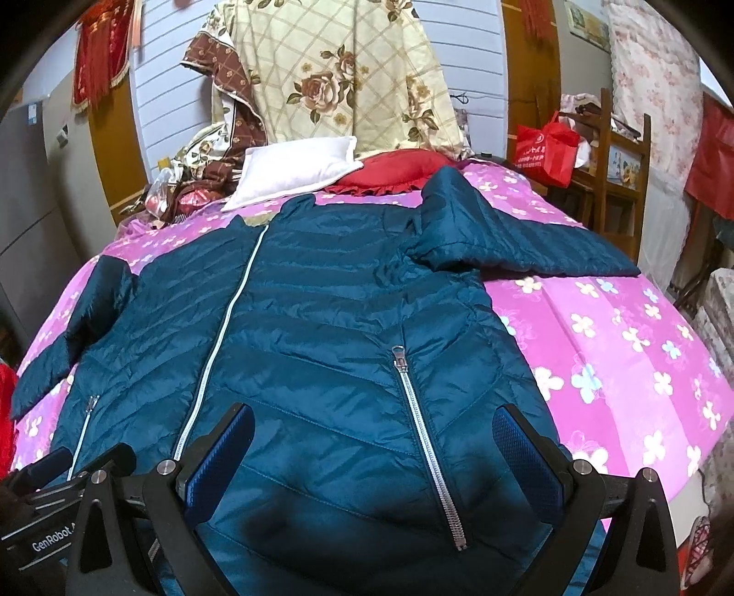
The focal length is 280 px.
**Question:** Estimate depth: pixel (471, 510). Use centimetres. Number only.
**Answer:** 12.7

**Question:** Going by depth from the camera, is pixel (430, 338) the nearer one relative to pixel (400, 144)?
**Answer:** yes

**Question:** Do you think pixel (342, 122) or pixel (311, 554) is closer to the camera?
**Answer:** pixel (311, 554)

**Question:** From where this photo was taken, how far away is pixel (236, 530) (centimetres)? Number only.
**Answer:** 12.3

**Question:** What's the distance from my viewpoint to pixel (402, 435) (centimetres)? Number only.
**Answer:** 17.4

**Question:** Please give distance of pixel (400, 144) from pixel (342, 122). Use centimetres. Number only.
**Answer:** 23.6

